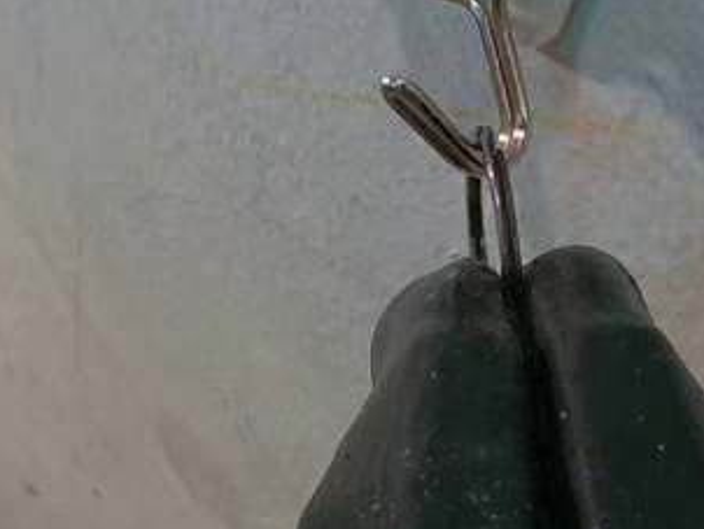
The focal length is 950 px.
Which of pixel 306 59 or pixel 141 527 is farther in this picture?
pixel 141 527

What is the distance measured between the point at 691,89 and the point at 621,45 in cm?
1.1

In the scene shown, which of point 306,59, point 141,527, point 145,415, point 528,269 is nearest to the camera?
point 528,269

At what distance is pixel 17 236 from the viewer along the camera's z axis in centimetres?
38.7

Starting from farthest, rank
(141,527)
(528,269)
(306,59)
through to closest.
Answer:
(141,527) → (306,59) → (528,269)

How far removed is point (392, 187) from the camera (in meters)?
0.17

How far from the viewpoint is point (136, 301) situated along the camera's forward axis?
0.31 metres

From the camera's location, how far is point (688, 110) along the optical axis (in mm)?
114

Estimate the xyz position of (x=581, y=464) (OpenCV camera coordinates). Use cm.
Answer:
(1.6, 1.4, 6.4)

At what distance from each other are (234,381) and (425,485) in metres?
0.23

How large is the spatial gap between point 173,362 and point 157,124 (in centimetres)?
10.8

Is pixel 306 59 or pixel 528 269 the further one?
pixel 306 59

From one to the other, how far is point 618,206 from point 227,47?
92 mm

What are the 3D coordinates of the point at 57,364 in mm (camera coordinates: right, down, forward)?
(-133, 45, 450)

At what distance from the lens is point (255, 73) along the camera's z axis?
0.19 meters

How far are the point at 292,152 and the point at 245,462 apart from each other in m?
0.15

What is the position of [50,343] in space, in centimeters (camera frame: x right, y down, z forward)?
(-13.3, 3.5, 44.0)

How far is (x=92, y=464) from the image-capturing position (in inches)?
20.02

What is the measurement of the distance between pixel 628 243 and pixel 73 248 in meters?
0.24

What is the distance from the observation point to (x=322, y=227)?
0.20m

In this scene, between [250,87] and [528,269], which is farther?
[250,87]

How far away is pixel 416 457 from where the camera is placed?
65 millimetres

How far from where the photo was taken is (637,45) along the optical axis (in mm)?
115
